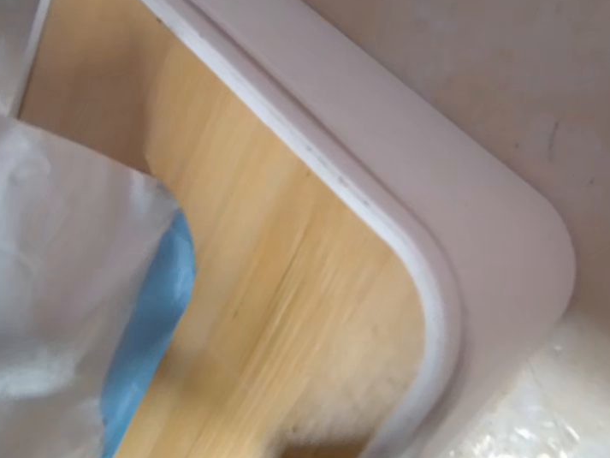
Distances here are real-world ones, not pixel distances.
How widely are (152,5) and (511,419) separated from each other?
117mm

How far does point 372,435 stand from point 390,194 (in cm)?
3.4

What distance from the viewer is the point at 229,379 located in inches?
4.26

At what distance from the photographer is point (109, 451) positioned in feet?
0.436

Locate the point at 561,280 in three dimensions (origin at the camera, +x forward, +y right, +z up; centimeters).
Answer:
(11.8, 5.4, -1.0)

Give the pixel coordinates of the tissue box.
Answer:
(389, 139)

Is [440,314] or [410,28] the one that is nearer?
[440,314]

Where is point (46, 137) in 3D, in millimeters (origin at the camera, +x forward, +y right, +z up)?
(105, -47, 16)

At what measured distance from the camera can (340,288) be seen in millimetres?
90

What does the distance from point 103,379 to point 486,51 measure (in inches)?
4.30

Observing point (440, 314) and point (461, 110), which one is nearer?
point (440, 314)

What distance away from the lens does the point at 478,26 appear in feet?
0.444

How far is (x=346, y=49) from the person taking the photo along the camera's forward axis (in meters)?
0.148

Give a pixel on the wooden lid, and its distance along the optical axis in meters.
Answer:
(281,261), 0.097 meters

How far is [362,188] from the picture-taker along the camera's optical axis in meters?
0.085

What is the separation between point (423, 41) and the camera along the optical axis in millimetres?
145

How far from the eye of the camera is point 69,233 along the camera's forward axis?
108 millimetres

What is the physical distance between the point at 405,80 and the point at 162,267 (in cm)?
7.8

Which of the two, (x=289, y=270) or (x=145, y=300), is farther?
(x=145, y=300)
